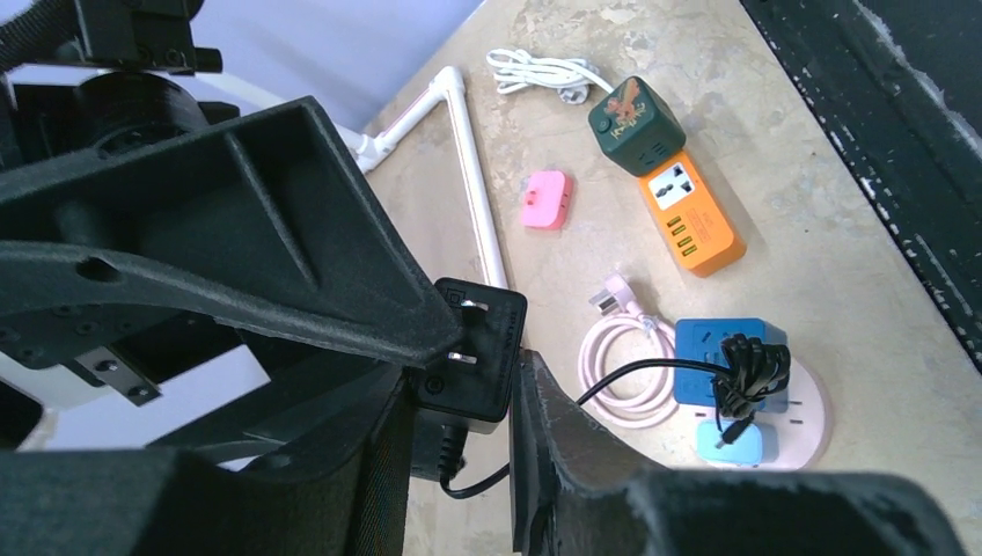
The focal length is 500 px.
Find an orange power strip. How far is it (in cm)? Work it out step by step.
Pixel: (706, 246)
Edges: (657, 168), (721, 268)
Apparent size = sqrt((721 - 657)^2 + (268 - 168)^2) = 119 px
Real size: about 10.7 cm
Depth = focal length * real size / apparent size = 500 * 10.7 / 119 = 45.0 cm
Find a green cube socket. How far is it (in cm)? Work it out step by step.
Pixel: (636, 126)
Edges: (608, 96), (663, 162)
Apparent size = sqrt((663 - 608)^2 + (162 - 96)^2) = 86 px
Real size: about 7.5 cm
Depth = focal length * real size / apparent size = 500 * 7.5 / 86 = 43.6 cm
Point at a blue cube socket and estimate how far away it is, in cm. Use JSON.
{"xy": [701, 333], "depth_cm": 33.9}
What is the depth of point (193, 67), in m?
0.179
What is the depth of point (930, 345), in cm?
32.4
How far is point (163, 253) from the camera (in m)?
0.119
